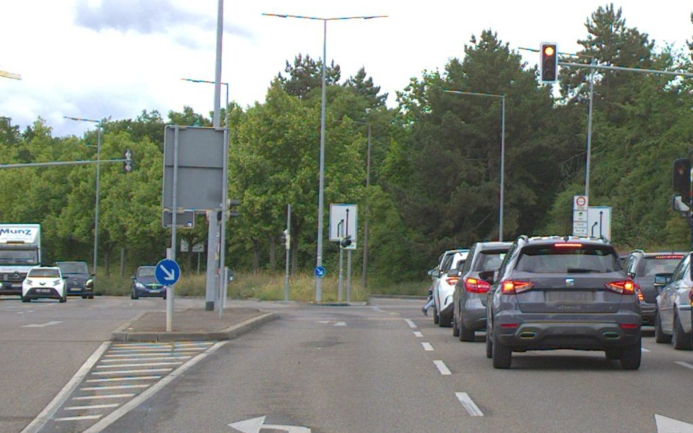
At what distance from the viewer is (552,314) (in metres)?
25.9

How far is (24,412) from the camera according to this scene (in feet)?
63.8

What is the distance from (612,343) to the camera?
1017 inches

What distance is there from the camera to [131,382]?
940 inches

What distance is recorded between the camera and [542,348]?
26591 millimetres

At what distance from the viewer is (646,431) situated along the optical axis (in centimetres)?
1794

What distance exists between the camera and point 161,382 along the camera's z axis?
23.9 m

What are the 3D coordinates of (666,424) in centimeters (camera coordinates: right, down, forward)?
(258, 167, 1857)

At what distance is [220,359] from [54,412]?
8.47 m

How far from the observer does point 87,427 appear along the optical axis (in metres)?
18.1

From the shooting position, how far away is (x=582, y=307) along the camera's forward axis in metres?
25.8

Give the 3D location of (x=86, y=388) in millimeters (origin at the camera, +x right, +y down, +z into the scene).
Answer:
(-2522, 1652, 22445)

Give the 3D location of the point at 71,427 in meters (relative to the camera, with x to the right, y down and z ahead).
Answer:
(-2.12, 1.62, 17.91)
